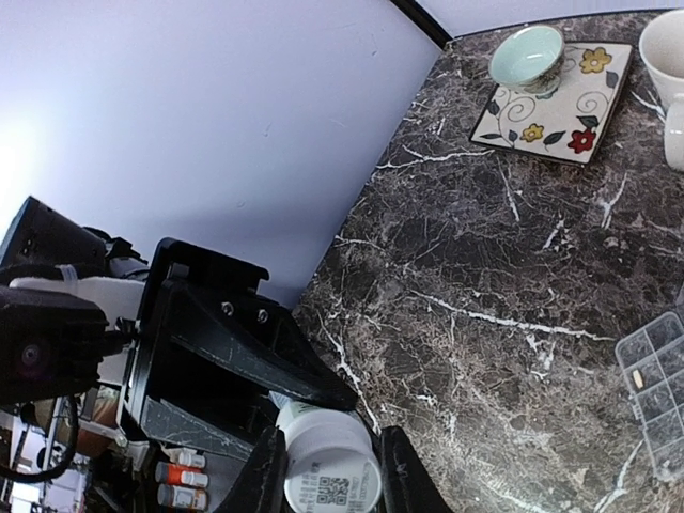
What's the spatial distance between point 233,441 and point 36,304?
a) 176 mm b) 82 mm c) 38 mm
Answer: b)
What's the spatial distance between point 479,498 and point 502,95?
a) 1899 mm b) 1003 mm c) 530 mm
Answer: c)
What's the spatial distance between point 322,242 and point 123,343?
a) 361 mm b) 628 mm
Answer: b)
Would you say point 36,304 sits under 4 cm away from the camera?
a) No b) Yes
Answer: a)
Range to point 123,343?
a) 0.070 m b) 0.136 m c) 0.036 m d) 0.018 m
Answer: b)
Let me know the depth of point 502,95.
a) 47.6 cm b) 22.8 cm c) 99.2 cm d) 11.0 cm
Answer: a)
